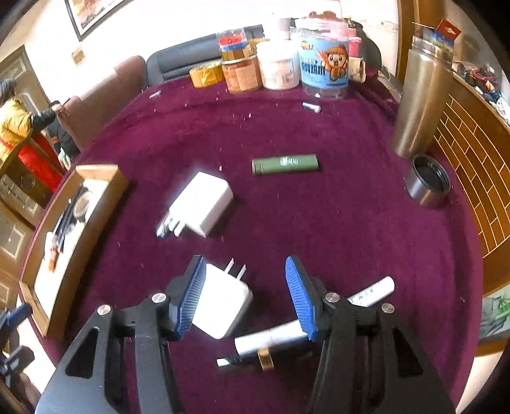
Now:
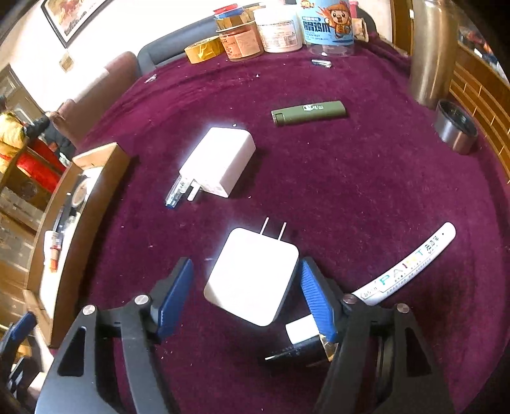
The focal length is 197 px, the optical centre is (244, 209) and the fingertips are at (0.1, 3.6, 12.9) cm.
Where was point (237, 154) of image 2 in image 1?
[215, 203]
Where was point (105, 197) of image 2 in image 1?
[104, 216]
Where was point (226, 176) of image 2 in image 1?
[205, 220]
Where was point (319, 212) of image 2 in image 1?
[276, 260]
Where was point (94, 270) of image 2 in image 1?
[91, 278]
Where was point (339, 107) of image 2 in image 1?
[313, 162]
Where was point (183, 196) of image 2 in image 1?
[171, 231]
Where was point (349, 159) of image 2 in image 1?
[312, 213]
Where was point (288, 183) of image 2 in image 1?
[255, 232]
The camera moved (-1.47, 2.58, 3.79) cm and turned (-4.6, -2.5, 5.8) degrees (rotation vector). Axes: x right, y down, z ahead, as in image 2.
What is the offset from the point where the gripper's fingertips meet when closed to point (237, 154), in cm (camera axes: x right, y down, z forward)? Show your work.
In image 1: (215, 203)
Lens distortion: small
Corrected for the turn = (215, 203) rotated by (4.6, 2.5, -5.8) degrees = (222, 190)
Parallax in y = 190 - 154 = 36 px
Pixels from centre = 190 - 209 = -19 px
Depth = (focal length * move down - pixels from centre * move ahead) / parallax = (197 * 2.58 - (-19) * 3.79) / 36 = (508.26 - (-72.01)) / 36 = 580.27 / 36 = 16.1 cm
Right of the camera = (x - centre x) * depth / focal length = (237 - 244) * 16.1 / 197 = -0.6 cm
Down from the camera = (y - centre y) * depth / focal length = (154 - 209) * 16.1 / 197 = -4.5 cm
Offset = (right, down, depth) - fingertips = (-0.6, -4.5, 16.1) - (0.1, 3.6, 12.9) = (-0.7, -8.1, 3.2) cm
Between the fingers? no
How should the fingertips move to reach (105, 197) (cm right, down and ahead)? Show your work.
In image 1: (104, 216)
Lens distortion: too large to triangulate
Depth: about 21.0 cm
Right of the camera: about -18.2 cm
Down from the camera: about -1.5 cm
Offset = (right, down, depth) - fingertips = (-18.2, -1.5, 21.0) - (0.1, 3.6, 12.9) = (-18.3, -5.1, 8.1) cm
Between the fingers? no
